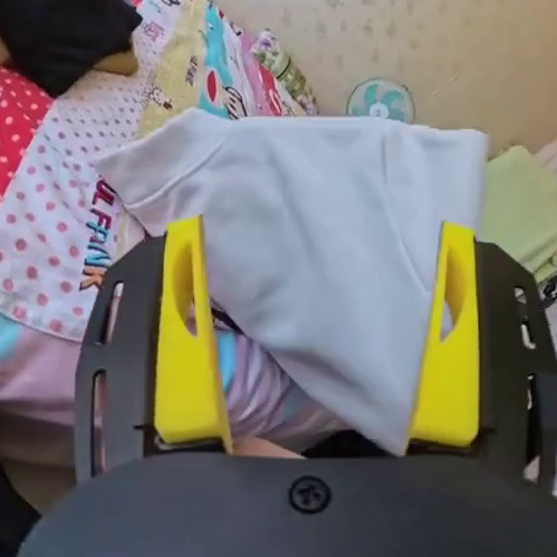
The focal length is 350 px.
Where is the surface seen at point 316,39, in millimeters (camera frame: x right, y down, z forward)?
(164, -1204, 1485)

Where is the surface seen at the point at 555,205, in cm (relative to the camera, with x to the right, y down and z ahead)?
(196.3, -45.8, 192.1)

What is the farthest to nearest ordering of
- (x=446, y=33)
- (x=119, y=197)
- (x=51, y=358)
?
(x=446, y=33), (x=119, y=197), (x=51, y=358)

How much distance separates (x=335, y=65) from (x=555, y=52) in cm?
164.3

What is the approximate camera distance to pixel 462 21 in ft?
4.591

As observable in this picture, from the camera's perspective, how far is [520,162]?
7.046 feet

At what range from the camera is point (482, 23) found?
4.606 ft

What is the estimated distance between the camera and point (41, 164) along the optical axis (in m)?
0.282

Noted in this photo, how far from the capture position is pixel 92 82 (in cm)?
41.0

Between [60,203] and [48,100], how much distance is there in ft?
0.529

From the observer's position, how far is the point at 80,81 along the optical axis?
39.3 cm

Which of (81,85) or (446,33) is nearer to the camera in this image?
(81,85)

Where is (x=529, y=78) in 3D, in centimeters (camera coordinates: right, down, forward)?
(171.6, -134.6, 170.3)

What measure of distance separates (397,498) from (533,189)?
2.795 meters

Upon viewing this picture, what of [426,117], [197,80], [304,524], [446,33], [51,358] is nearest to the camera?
[304,524]

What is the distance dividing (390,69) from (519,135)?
1.370 meters

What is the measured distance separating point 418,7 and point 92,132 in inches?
72.13

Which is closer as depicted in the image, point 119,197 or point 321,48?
point 119,197

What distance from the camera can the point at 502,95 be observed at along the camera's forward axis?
5.978ft

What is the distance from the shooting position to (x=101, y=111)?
400mm

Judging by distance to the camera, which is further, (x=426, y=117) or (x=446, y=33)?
(x=426, y=117)

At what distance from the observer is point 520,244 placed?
2.008 meters
